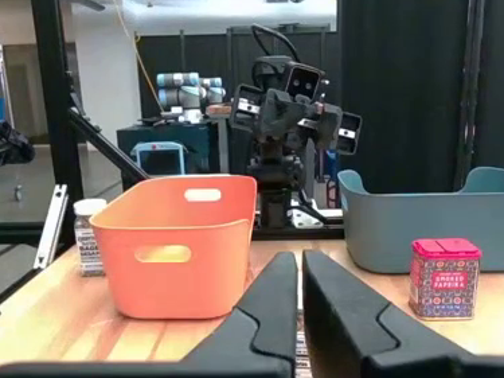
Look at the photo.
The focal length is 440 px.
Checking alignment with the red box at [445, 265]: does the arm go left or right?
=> Right, I think.
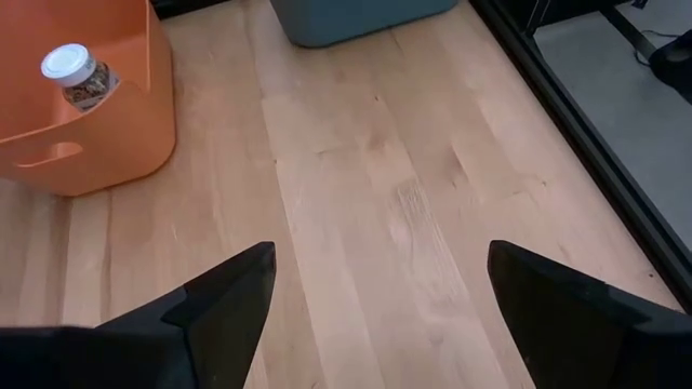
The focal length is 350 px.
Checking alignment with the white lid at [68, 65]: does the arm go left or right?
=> Left, I think.
